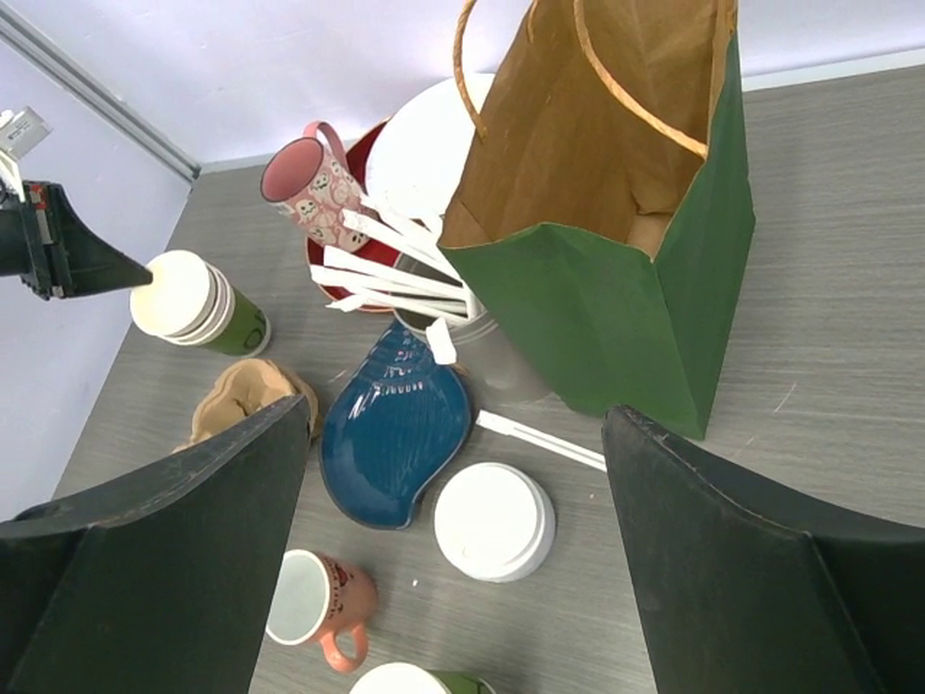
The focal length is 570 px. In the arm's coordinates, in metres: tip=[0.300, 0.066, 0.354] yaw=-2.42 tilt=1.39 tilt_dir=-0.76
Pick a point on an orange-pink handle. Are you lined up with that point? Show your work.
Orange-pink handle: at (338, 661)
Where the gripper would land if it went straight down: (651, 568)
Gap right in the image: about -0.229 m
Gap up in the image: about -0.064 m
Image right, in the arm's axes = (cos(yaw), sin(yaw)) = (cos(-2.42), sin(-2.42)) = (-0.751, -0.661)
Image up, in the arm's axes = (-sin(yaw), cos(yaw)) = (0.661, -0.751)
Move = gap right * image right + gap up * image up = -0.229 * (-0.751, -0.661) + (-0.064) * (0.661, -0.751) = (0.130, 0.199) m
Goal = tip + move = (0.300, 0.066) + (0.130, 0.199) = (0.430, 0.265) m
Length of the move = sqrt(0.130^2 + 0.199^2) = 0.238 m
Lined up (within 0.02 m)? 0.238 >= 0.02, so no
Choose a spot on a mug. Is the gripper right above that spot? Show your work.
Mug: at (325, 599)
Where the gripper would land if it went straight down: (651, 568)
Gap right in the image: about -0.232 m
Gap up in the image: about -0.021 m
Image right, in the arm's axes = (cos(yaw), sin(yaw)) = (cos(-2.42), sin(-2.42)) = (-0.751, -0.661)
Image up, in the arm's axes = (-sin(yaw), cos(yaw)) = (0.661, -0.751)
Move = gap right * image right + gap up * image up = -0.232 * (-0.751, -0.661) + (-0.021) * (0.661, -0.751) = (0.160, 0.169) m
Goal = tip + move = (0.300, 0.066) + (0.160, 0.169) = (0.460, 0.235) m
Length of the move = sqrt(0.160^2 + 0.169^2) = 0.233 m
Lined up (within 0.02 m)? 0.233 >= 0.02, so no
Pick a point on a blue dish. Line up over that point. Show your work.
Blue dish: at (399, 420)
Where the gripper would land if it went straight down: (651, 568)
Gap right in the image: about -0.213 m
Gap up in the image: about 0.144 m
Image right, in the arm's axes = (cos(yaw), sin(yaw)) = (cos(-2.42), sin(-2.42)) = (-0.751, -0.661)
Image up, in the arm's axes = (-sin(yaw), cos(yaw)) = (0.661, -0.751)
Move = gap right * image right + gap up * image up = -0.213 * (-0.751, -0.661) + 0.144 * (0.661, -0.751) = (0.255, 0.033) m
Goal = tip + move = (0.300, 0.066) + (0.255, 0.033) = (0.555, 0.099) m
Length of the move = sqrt(0.255^2 + 0.033^2) = 0.257 m
Lined up before moving (within 0.02 m)? 0.257 >= 0.02, so no
